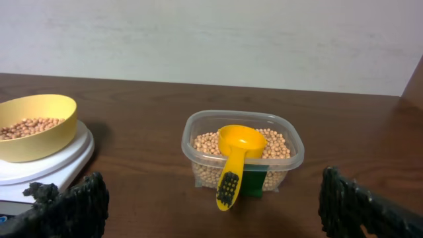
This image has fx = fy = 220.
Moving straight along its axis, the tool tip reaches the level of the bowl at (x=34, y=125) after 21.0 centimetres.
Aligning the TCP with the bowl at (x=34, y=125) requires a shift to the left.
